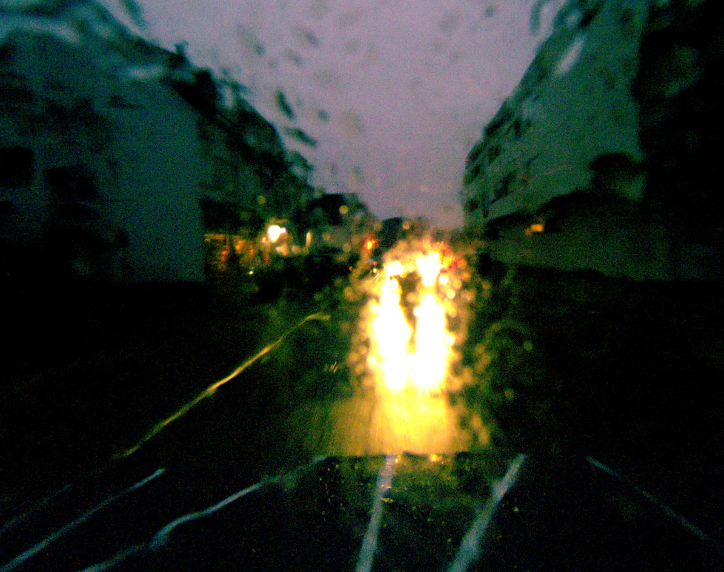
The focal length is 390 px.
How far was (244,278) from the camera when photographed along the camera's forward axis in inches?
848

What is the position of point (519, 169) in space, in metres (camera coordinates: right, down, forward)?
(9.13, -6.66, 21.25)

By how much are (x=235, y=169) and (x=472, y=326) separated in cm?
1498

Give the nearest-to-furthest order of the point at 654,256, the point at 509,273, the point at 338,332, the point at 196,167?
the point at 338,332 → the point at 654,256 → the point at 196,167 → the point at 509,273

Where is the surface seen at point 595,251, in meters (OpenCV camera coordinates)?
(9.16, -1.32, 14.40)

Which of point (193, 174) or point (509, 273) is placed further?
point (509, 273)

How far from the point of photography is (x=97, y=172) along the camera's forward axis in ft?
52.2

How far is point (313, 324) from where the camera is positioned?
385 inches

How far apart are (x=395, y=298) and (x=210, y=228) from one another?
828 cm

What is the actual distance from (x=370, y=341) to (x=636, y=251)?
9.78 m

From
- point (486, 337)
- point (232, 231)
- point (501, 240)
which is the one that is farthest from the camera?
point (501, 240)

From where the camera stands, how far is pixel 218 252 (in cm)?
1947

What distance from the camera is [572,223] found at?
53.9 ft

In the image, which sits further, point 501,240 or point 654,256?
point 501,240

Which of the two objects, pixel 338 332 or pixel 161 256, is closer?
pixel 338 332

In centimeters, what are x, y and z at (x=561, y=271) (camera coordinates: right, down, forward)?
(954, -68, 1770)

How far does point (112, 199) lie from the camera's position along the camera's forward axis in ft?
52.3

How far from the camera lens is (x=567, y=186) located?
1492 cm

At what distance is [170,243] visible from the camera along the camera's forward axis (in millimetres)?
15957

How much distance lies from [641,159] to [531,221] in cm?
1215

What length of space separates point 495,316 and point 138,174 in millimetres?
14485

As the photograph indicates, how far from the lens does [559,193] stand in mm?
15682

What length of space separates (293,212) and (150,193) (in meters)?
14.2
